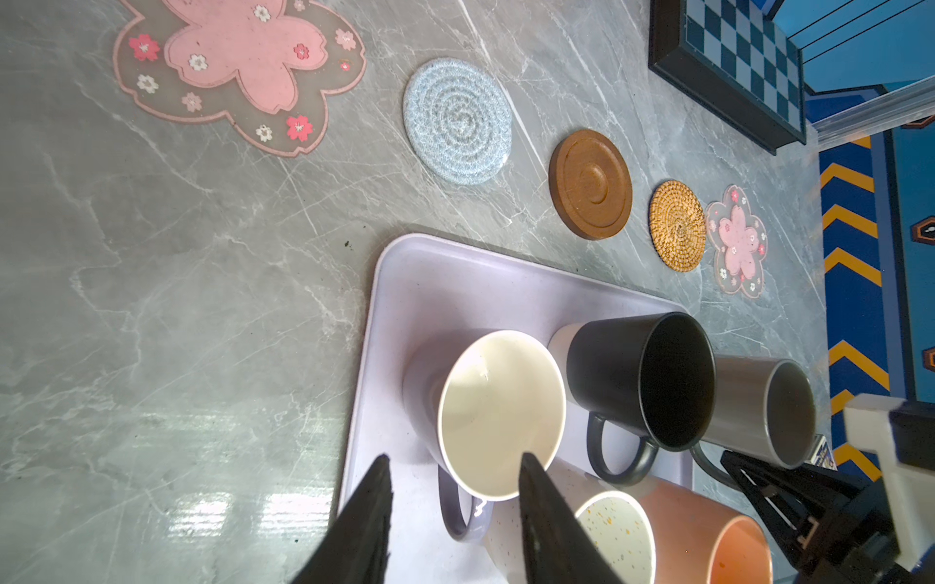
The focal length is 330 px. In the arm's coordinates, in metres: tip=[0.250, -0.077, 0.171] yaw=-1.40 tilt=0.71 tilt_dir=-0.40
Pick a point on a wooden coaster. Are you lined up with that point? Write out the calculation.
Wooden coaster: at (589, 173)
Where the gripper would land if lowered vertically: (361, 390)
Error right in the image ~ 0.231 m
Error up in the image ~ 0.194 m
Image right, in the arm's axes = (cos(yaw), sin(yaw)) = (cos(-1.40), sin(-1.40)) = (0.170, -0.985)
Image up, in the arm's axes = (-sin(yaw), cos(yaw)) = (0.985, 0.170)
Move = error right * image right + error up * image up = 0.231 * (0.170, -0.985) + 0.194 * (0.985, 0.170) = (0.230, -0.195) m
New position = tip + move = (0.250, -0.077) + (0.230, -0.195) = (0.480, -0.272) m
Length of the move = sqrt(0.230**2 + (-0.195)**2) = 0.302 m
Lined up (within 0.02 m)? 0.302 >= 0.02, so no
